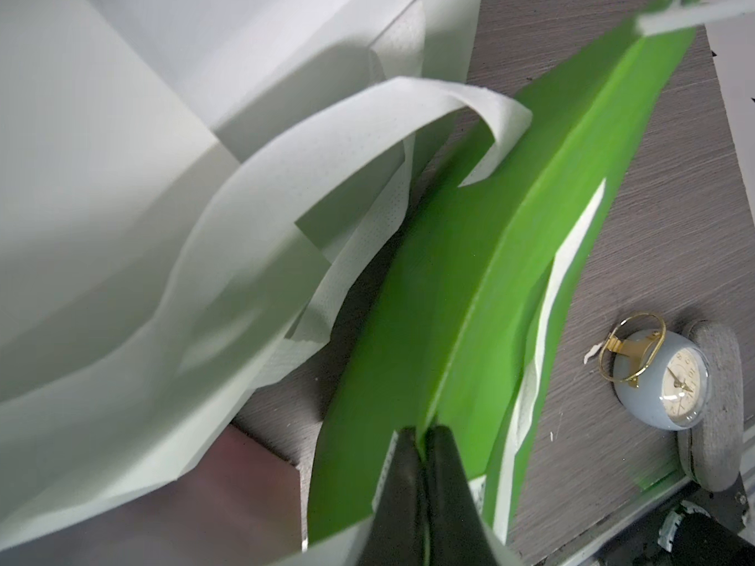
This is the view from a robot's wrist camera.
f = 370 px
Check whether the small round clock lies right of the TCP. Yes
Forward distance along the tool axis, fingertips to the small round clock? 19.1 centimeters
